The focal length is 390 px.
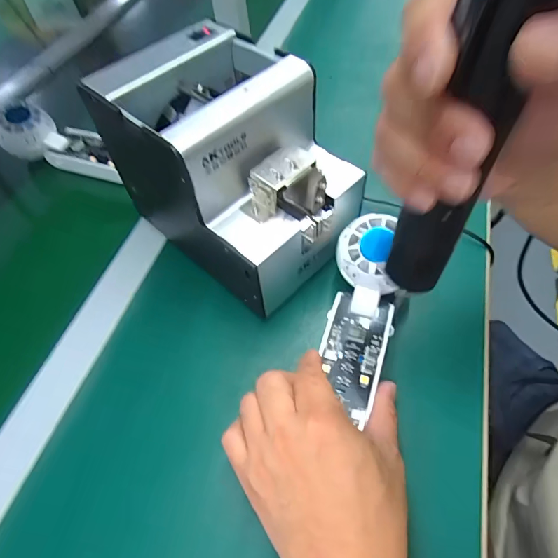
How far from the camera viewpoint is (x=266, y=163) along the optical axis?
0.282 m

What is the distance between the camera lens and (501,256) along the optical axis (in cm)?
50.6

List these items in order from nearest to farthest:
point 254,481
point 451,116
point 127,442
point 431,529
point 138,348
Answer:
point 451,116
point 254,481
point 431,529
point 127,442
point 138,348

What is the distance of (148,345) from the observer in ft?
1.055

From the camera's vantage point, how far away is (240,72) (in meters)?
0.331

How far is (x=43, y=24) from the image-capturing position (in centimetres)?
106.4

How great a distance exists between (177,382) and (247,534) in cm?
11.8

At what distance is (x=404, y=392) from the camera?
0.292 metres

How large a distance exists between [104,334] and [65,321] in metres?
0.389

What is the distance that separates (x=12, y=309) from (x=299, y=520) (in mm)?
654

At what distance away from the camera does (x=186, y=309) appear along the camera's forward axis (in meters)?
0.336

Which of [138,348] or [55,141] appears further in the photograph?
[55,141]

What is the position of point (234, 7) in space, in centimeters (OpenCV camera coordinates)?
(-5.1, -31.1, 45.0)

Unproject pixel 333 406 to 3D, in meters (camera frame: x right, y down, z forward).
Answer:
(0.030, 0.071, 0.218)

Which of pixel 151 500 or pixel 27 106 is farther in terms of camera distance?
pixel 27 106

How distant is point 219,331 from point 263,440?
0.395 feet

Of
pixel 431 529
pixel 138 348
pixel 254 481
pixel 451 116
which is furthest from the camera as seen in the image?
pixel 138 348

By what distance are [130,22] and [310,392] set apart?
1.295m

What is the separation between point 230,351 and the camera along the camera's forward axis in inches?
12.74

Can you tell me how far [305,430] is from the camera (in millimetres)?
208

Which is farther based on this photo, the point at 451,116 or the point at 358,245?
the point at 358,245

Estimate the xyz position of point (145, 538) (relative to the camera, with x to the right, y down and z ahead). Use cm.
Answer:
(-8.7, 16.9, 25.6)

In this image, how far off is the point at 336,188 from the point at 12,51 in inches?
60.22
